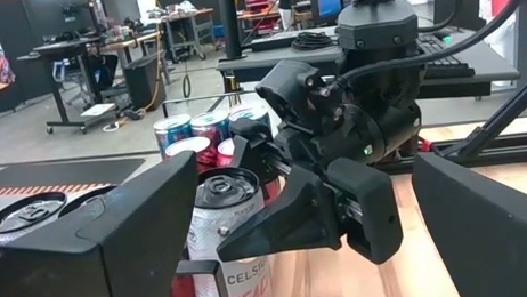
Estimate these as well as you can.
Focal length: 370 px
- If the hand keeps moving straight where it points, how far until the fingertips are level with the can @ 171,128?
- 36.0 cm
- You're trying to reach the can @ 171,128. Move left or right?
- left
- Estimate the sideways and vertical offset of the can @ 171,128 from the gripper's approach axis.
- left by 14.7 cm; down by 14.7 cm
